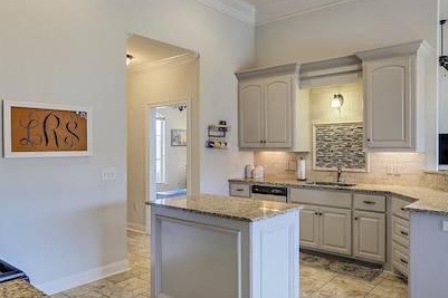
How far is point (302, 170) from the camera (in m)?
4.949
